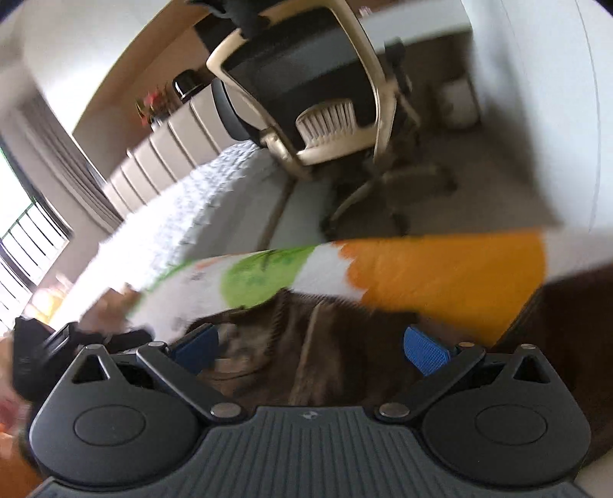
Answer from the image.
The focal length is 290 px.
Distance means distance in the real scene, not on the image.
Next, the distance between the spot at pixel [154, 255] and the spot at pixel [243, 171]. 14.0 inches
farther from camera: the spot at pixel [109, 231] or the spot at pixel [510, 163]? the spot at pixel [109, 231]
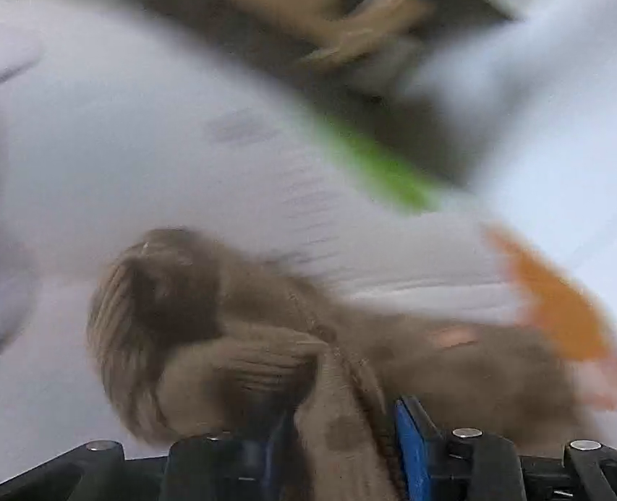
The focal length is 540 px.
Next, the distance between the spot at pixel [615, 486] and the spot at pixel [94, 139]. 11.1 inches
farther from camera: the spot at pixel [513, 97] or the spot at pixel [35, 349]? the spot at pixel [513, 97]
